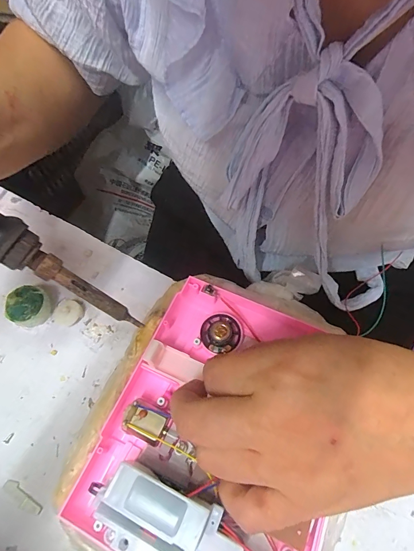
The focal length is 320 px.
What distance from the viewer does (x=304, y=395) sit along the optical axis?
0.14 meters

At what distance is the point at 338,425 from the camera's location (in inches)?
5.27

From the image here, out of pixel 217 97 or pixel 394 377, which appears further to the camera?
pixel 217 97

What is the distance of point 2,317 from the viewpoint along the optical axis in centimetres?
27.3

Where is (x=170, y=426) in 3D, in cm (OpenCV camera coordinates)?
(-2.2, 9.2, 19.6)

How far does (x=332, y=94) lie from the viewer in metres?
0.17

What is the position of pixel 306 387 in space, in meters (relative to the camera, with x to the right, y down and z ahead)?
(0.042, 0.048, 0.137)

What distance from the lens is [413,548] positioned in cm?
20.0

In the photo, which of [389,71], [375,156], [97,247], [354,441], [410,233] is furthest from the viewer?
[97,247]

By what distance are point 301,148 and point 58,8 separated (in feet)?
0.71

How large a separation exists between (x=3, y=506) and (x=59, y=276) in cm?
17.1

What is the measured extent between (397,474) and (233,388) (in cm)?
7.8

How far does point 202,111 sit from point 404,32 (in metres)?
0.11

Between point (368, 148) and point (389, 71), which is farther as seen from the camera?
point (368, 148)

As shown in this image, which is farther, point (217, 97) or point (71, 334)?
point (71, 334)

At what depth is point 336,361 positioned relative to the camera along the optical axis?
143mm

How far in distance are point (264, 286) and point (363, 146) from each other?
117mm

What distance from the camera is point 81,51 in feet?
0.85

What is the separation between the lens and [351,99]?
0.17 meters

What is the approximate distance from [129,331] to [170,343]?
0.05 meters

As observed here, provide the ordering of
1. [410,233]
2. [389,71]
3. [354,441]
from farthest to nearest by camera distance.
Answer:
[410,233]
[389,71]
[354,441]

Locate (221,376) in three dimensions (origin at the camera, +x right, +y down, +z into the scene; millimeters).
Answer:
(7, 51, 165)

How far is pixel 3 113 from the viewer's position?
232mm
